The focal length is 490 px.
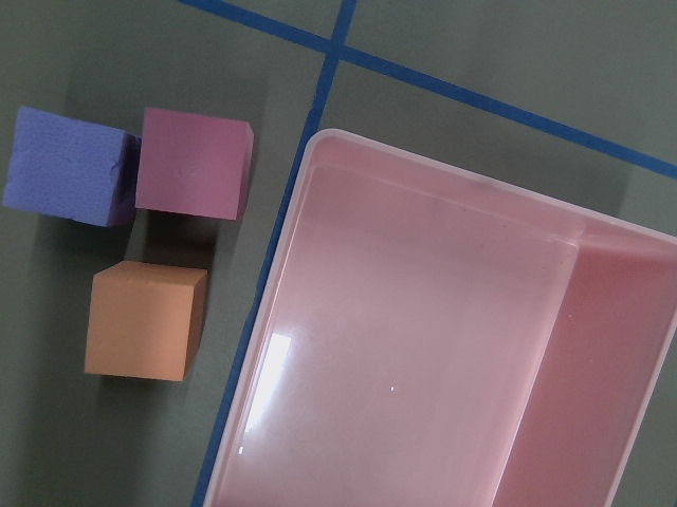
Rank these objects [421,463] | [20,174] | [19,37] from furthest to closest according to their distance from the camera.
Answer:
[421,463] > [19,37] > [20,174]

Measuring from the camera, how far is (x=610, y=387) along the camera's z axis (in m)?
0.328

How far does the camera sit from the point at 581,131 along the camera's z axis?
38.0cm

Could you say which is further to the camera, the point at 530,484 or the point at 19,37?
the point at 530,484

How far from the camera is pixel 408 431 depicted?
0.392 meters

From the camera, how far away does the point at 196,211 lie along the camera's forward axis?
297 mm

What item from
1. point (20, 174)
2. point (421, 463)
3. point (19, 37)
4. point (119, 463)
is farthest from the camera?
point (421, 463)

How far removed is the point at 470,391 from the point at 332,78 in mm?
266

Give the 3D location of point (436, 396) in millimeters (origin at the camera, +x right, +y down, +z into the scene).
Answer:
(78, 116, 391)

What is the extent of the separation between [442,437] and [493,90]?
10.90 inches

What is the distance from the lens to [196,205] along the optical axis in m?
0.296

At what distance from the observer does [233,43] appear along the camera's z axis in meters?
0.341

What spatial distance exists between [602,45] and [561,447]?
0.305 m

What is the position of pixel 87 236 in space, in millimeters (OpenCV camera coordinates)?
(-178, -11, 346)

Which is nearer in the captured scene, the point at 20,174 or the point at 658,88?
the point at 20,174

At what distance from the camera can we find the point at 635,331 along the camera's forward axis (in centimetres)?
32.2

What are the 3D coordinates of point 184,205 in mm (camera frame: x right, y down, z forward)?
(-93, -28, 295)

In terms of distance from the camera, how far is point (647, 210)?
397 millimetres

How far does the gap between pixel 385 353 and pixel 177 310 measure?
164 millimetres

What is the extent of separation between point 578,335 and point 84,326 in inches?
14.40

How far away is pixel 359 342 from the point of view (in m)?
0.378

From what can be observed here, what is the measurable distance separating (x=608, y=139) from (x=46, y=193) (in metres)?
0.400
